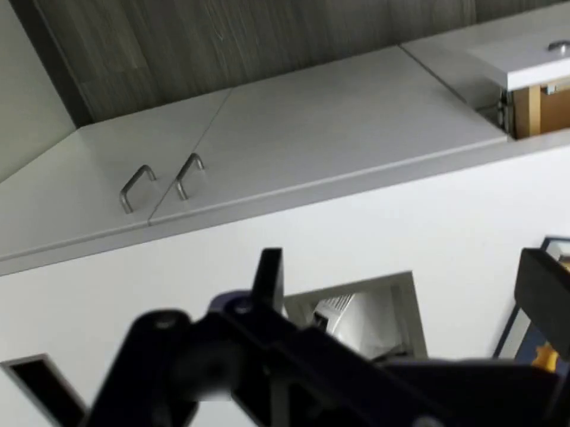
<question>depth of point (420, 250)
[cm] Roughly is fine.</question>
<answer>52 centimeters.</answer>
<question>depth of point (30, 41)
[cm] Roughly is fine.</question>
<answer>123 centimeters.</answer>
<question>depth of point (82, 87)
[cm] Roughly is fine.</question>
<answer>135 centimeters.</answer>
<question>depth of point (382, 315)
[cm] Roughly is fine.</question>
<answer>70 centimeters.</answer>
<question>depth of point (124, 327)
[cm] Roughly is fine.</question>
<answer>60 centimeters.</answer>
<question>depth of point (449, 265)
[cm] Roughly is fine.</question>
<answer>52 centimeters.</answer>
